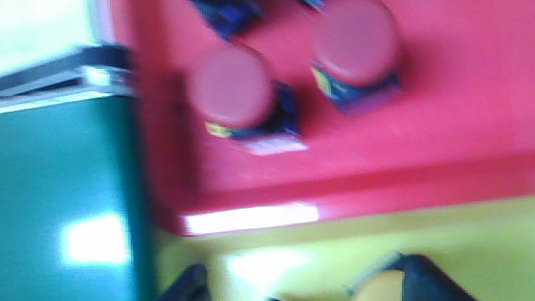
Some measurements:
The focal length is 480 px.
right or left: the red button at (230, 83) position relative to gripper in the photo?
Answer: left
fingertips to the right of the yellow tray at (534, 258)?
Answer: Nope
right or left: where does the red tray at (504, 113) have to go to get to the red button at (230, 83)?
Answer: left
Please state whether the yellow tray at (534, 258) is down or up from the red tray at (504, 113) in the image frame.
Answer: down
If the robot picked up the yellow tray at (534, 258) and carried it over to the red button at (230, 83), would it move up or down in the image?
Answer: up
